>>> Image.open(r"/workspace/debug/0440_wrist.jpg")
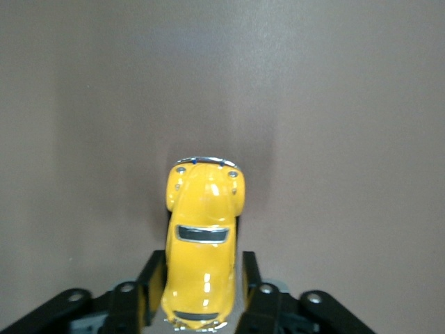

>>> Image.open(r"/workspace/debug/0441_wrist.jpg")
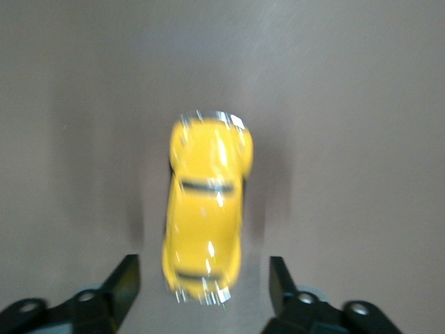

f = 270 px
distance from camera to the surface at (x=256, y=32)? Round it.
Roughly 17 cm
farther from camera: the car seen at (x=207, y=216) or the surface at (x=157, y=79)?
The surface at (x=157, y=79)
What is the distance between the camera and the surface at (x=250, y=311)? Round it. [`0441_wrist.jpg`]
Roughly 18 cm
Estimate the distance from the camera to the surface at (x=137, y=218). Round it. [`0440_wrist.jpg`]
Roughly 18 cm
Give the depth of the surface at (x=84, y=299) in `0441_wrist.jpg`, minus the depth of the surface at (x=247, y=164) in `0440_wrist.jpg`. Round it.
-7 cm
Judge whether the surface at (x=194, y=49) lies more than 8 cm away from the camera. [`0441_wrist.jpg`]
Yes
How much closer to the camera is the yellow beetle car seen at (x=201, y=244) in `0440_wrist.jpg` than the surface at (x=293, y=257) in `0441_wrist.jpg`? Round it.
3 cm
